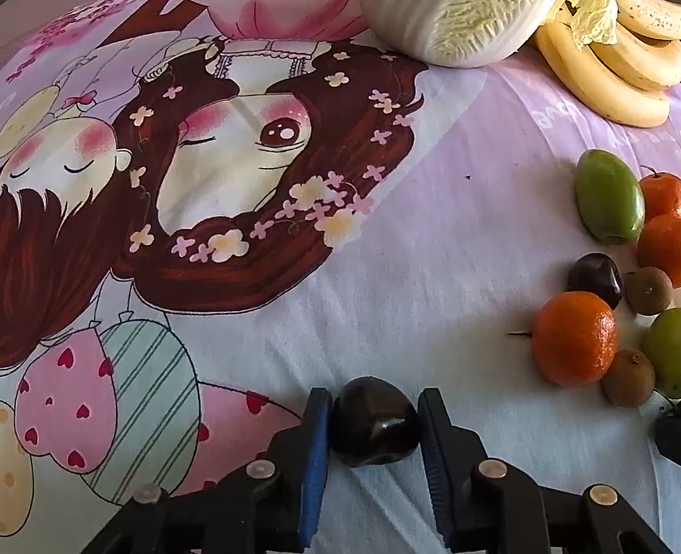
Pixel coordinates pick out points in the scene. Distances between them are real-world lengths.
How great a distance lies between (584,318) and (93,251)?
20.6cm

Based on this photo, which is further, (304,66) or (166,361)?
(304,66)

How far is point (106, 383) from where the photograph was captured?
0.122 meters

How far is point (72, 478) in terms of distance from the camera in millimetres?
104

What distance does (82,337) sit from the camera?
130 mm

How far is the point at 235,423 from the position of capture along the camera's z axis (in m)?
0.119

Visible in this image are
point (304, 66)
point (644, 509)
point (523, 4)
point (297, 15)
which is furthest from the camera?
point (297, 15)

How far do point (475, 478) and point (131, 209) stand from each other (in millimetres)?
173

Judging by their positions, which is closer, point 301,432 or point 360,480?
point 301,432

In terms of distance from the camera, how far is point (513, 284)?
0.143m

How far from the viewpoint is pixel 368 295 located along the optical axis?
0.459 feet

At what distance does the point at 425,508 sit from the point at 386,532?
0.052 ft

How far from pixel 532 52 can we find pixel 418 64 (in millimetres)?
104

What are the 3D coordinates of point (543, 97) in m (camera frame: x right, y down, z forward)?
(0.127, -0.119, 0.194)

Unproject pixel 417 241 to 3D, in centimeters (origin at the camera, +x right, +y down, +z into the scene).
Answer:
(3.1, -1.5, 15.0)

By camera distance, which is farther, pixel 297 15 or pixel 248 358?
pixel 297 15

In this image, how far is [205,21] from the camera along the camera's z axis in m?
0.218

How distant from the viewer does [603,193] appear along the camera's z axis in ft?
0.462

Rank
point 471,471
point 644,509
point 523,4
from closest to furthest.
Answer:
point 471,471, point 644,509, point 523,4

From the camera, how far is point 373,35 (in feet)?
0.710

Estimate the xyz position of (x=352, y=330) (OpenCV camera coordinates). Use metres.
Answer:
(0.004, 0.019, 0.134)

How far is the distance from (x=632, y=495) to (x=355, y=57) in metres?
0.276

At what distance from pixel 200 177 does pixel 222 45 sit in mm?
110
